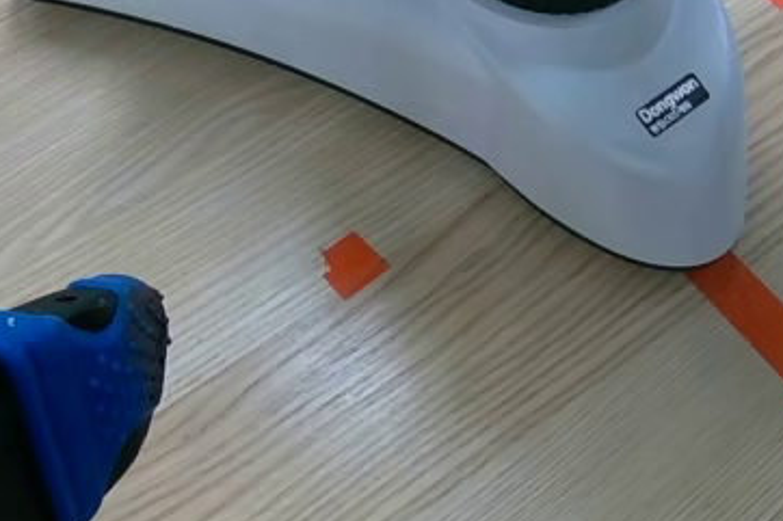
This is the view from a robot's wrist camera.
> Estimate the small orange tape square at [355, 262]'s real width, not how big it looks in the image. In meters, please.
0.019 m
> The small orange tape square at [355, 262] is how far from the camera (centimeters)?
29.5 cm
